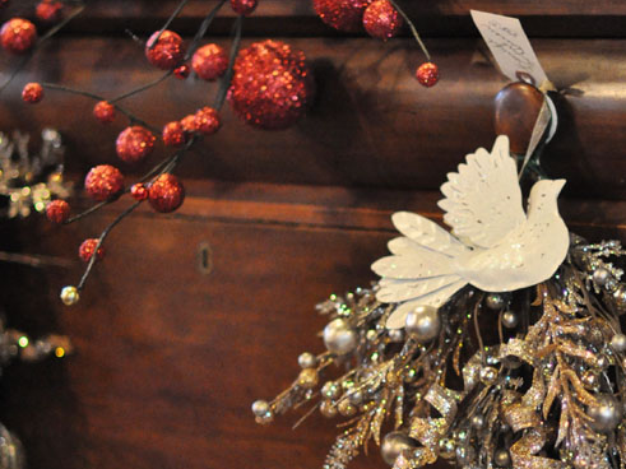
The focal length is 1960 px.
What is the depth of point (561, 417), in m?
1.430
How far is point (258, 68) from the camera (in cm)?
155.6
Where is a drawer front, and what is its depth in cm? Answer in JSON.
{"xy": [459, 108], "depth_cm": 155.3}
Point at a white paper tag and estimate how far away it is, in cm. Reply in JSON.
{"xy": [510, 49], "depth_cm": 146.9}
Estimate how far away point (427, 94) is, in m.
1.560
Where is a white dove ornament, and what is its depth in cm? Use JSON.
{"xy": [474, 237], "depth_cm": 147.9}
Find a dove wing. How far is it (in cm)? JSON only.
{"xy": [483, 196], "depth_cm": 146.9}
